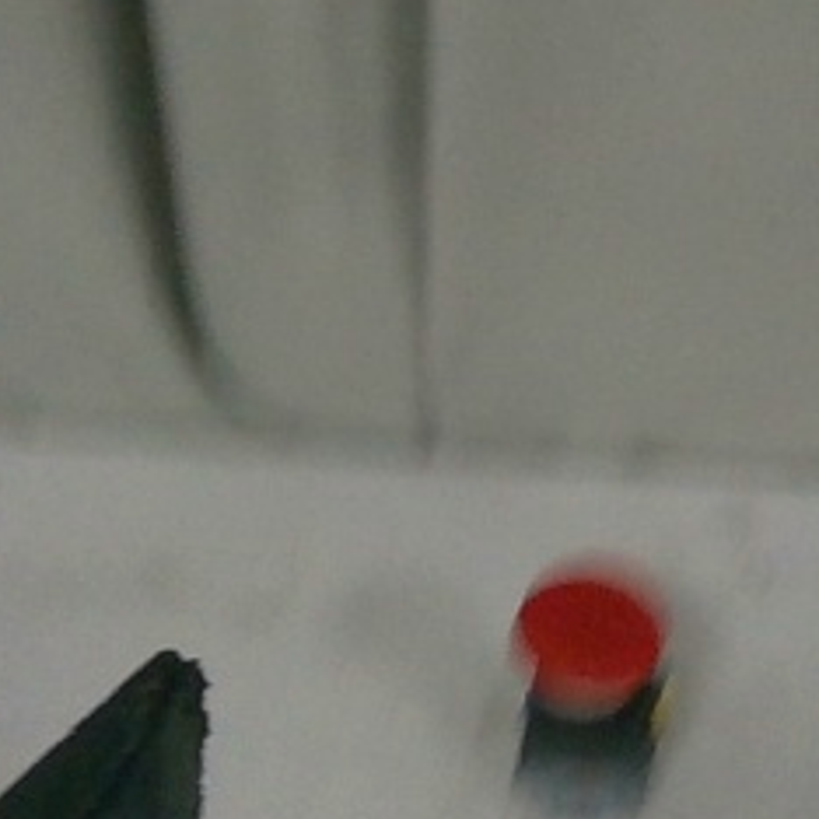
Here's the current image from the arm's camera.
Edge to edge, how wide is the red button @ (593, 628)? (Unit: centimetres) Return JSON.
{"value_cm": 3.5}

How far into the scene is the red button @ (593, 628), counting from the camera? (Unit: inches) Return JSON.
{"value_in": 13.2}

